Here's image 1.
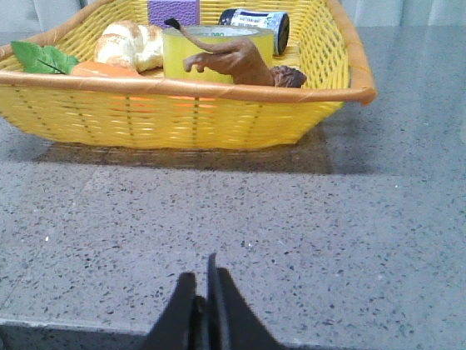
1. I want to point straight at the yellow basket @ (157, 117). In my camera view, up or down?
up
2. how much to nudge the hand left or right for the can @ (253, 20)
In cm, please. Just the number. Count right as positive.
6.0
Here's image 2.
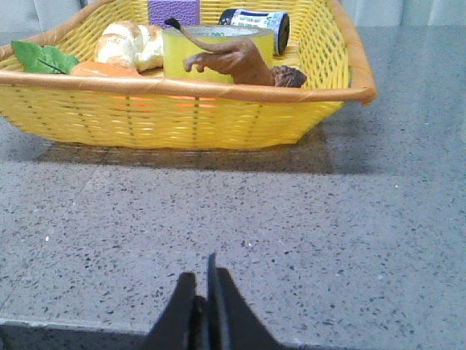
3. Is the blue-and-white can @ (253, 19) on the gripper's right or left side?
right
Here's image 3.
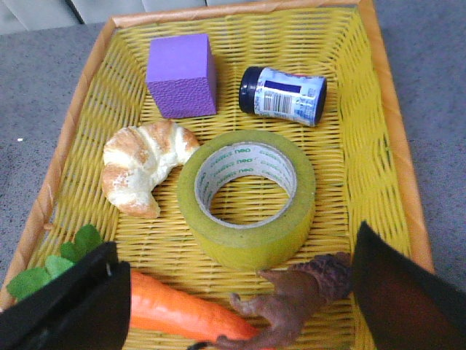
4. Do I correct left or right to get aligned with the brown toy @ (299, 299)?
right
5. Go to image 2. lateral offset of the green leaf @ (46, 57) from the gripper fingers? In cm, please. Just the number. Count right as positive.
-14.2
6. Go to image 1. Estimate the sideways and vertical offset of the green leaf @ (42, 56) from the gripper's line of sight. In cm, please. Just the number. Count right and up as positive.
(-14.5, 5.3)
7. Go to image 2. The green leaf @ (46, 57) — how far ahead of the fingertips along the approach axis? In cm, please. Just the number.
29.3
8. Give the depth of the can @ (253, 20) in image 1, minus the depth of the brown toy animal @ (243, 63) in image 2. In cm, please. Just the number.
17.0
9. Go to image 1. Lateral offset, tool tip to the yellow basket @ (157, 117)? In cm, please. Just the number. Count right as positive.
-3.1
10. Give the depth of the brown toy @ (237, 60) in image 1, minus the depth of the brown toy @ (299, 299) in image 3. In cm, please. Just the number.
6.8
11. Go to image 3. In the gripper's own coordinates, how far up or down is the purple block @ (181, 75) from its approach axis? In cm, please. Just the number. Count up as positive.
3.3
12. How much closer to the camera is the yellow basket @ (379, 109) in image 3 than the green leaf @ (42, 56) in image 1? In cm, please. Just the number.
8.0
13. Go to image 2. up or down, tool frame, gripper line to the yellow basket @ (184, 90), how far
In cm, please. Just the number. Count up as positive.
3.9
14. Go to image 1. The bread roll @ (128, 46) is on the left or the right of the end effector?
left
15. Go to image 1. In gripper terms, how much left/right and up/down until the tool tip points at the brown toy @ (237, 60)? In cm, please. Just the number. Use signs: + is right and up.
(2.6, 5.4)
